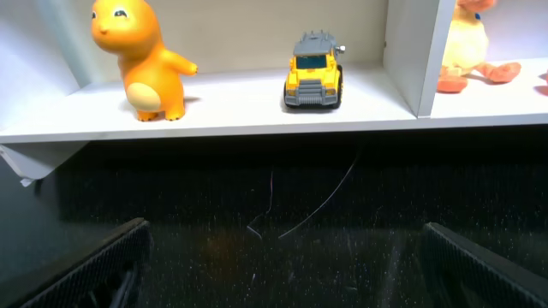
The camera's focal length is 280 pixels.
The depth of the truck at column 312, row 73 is 11.4 inches.
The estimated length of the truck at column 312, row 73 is 3.3 inches.
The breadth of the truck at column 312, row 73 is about 2.2 inches.
